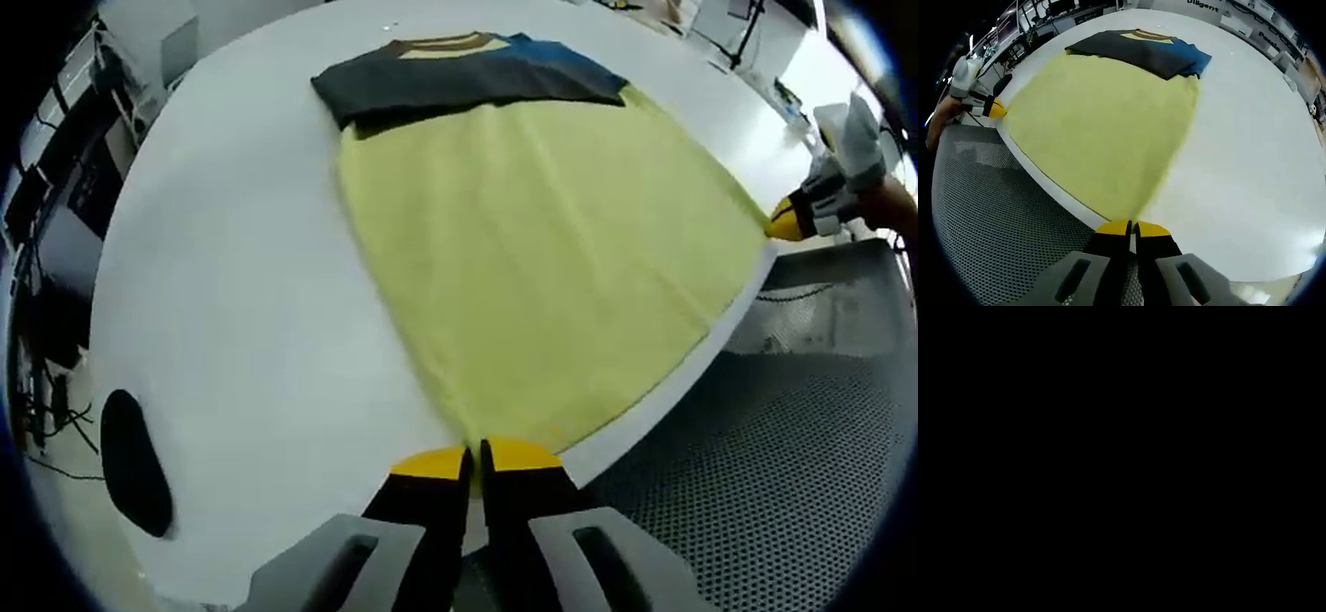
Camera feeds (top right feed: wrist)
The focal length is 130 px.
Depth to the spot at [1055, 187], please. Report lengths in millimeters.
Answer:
Around 142 mm.
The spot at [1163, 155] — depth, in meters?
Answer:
Approximately 0.143 m.
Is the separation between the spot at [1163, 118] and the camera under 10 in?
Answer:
Yes
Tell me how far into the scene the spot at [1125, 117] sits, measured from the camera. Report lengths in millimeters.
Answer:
I'd estimate 161 mm.
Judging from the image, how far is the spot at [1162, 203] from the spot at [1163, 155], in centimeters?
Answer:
The distance is about 5.2 cm.
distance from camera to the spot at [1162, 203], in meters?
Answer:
0.127 m or so.
